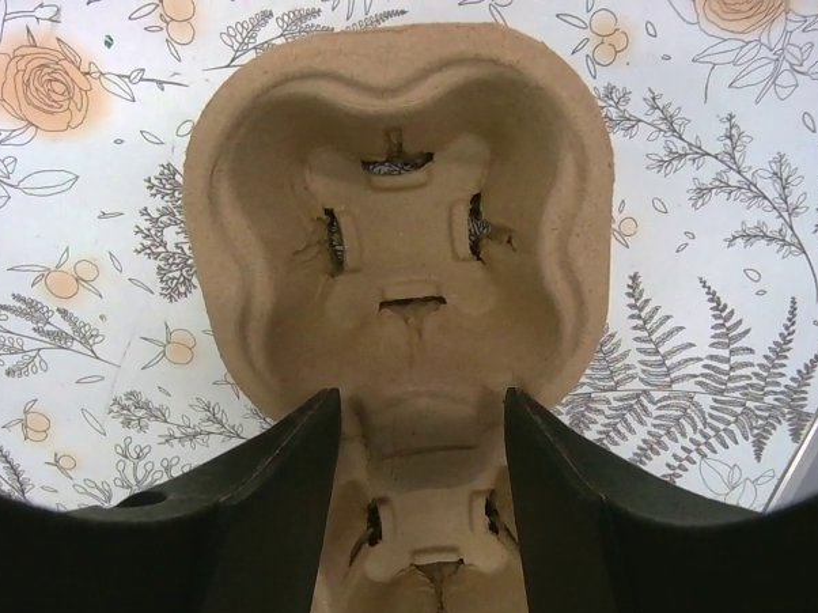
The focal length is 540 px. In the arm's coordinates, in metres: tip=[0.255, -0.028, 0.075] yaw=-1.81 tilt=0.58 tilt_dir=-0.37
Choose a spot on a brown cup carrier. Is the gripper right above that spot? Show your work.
Brown cup carrier: at (400, 189)
Where the gripper would land: (420, 400)
Gap right in the image ≈ -0.003 m
Gap up in the image ≈ 0.056 m
Image right, in the arm's axes = (cos(yaw), sin(yaw)) = (cos(-1.81), sin(-1.81)) = (-0.237, -0.972)
Image up, in the arm's axes = (-sin(yaw), cos(yaw)) = (0.972, -0.237)
Move = gap right * image right + gap up * image up = -0.003 * (-0.237, -0.972) + 0.056 * (0.972, -0.237) = (0.055, -0.010) m
Target = tip + move = (0.255, -0.028) + (0.055, -0.010) = (0.310, -0.038) m
Length of the move = sqrt(0.055^2 + (-0.010)^2) = 0.056 m
Lined up (within 0.02 m)? 0.056 >= 0.02, so no
